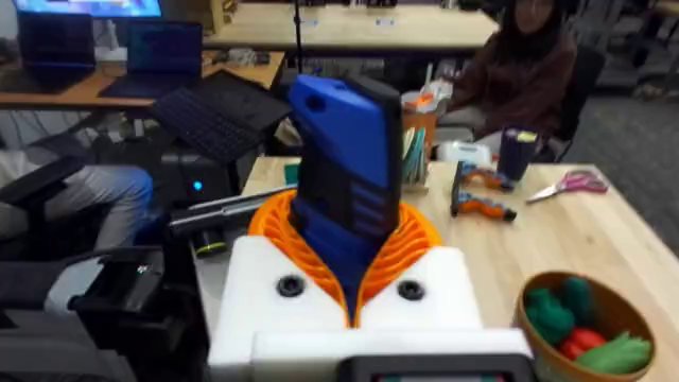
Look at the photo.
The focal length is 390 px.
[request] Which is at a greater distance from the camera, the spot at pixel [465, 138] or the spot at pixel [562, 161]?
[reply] The spot at pixel [562, 161].
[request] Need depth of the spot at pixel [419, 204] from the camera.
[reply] 0.77 meters.
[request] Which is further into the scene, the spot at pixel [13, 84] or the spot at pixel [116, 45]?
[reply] The spot at pixel [116, 45].
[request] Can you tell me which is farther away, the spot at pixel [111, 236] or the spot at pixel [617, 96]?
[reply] The spot at pixel [617, 96].
